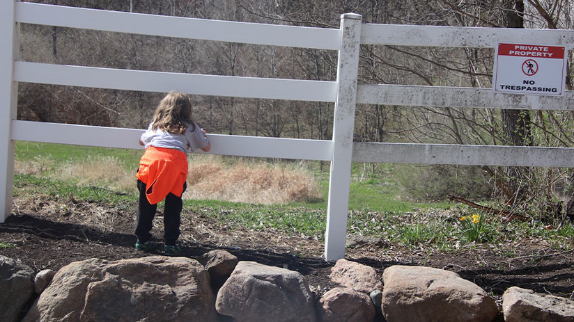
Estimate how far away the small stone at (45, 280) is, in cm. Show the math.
Opposite edges: (51, 269), (35, 293)
Physical span ≈ 17.1 cm
Span in pixels = √((51 - 35)² + (293 - 269)²) = 29 px
Focal length ≈ 550 px
Depth = focal length · physical span / span in pixels = 550 · 17.1 / 29 = 324.3 cm
